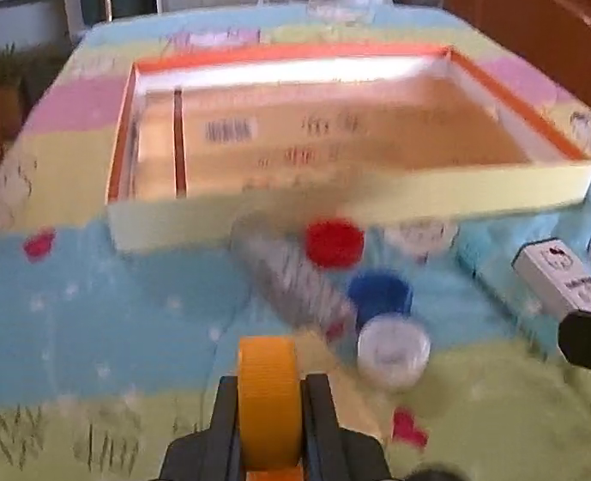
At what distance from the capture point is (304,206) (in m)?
0.277

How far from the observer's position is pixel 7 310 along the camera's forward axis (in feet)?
0.767

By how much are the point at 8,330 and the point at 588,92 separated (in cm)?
88.7

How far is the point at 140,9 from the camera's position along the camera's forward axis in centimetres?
171.0

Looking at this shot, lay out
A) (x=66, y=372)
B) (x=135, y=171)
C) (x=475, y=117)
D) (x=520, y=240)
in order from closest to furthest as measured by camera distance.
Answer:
(x=66, y=372) < (x=520, y=240) < (x=135, y=171) < (x=475, y=117)

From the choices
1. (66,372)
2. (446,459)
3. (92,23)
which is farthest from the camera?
(92,23)

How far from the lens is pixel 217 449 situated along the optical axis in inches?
3.32

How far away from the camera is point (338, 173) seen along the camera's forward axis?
0.335 metres

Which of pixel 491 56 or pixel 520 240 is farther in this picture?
pixel 491 56

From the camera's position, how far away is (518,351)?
0.733 feet

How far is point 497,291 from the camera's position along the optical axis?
0.249m

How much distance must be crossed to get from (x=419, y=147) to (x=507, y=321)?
163 millimetres

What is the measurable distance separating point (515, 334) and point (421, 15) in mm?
624

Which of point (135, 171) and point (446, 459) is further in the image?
point (135, 171)

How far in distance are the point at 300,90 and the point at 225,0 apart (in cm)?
188.2

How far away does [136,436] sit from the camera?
0.611ft

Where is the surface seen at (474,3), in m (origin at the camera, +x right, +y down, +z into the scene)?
(0.409, -0.538, 1.061)

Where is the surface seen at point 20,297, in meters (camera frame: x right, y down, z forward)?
(-0.140, 0.029, 0.242)

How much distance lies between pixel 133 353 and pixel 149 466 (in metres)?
0.057

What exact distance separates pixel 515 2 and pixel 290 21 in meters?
0.552

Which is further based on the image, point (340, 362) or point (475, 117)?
point (475, 117)

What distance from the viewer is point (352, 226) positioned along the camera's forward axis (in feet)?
0.911

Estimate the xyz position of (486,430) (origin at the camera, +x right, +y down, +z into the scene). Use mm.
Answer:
(77, 75, 192)
